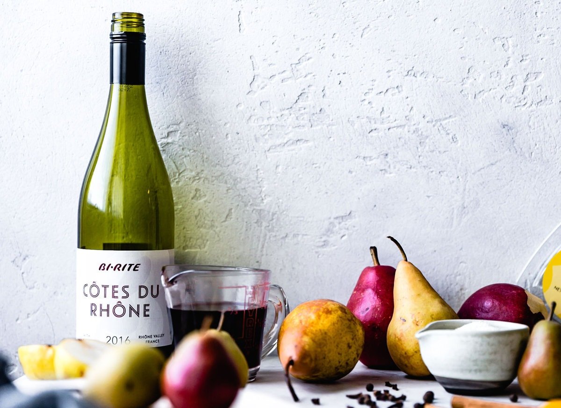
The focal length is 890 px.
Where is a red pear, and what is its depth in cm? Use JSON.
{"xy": [375, 311], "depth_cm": 73.5}
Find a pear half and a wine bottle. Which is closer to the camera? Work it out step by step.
Pear half: at (37, 361), depth ≈ 67.3 cm
Wine bottle: at (124, 208), depth ≈ 75.1 cm
Comparison: 67.3 < 75.1
Closer: pear half
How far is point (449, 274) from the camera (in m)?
0.801
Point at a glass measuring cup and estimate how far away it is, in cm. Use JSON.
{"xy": [227, 302], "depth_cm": 67.4}
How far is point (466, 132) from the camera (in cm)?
80.1
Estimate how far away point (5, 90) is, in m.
0.802
